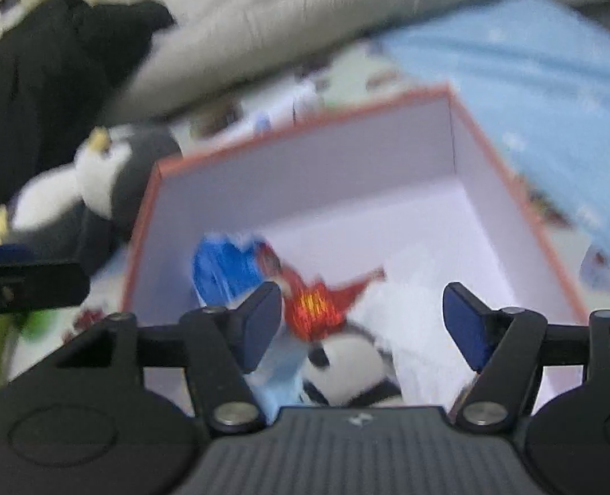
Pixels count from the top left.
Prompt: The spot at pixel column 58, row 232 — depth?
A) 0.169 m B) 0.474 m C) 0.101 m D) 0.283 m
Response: B) 0.474 m

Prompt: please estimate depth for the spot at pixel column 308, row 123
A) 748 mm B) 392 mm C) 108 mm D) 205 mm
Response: B) 392 mm

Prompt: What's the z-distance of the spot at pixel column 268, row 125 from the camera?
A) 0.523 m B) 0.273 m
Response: A) 0.523 m

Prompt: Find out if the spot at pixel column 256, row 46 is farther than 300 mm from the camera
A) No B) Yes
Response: B) Yes

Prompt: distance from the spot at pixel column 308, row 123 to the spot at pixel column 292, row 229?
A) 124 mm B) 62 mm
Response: A) 124 mm

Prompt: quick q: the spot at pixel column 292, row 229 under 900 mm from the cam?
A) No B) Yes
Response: B) Yes

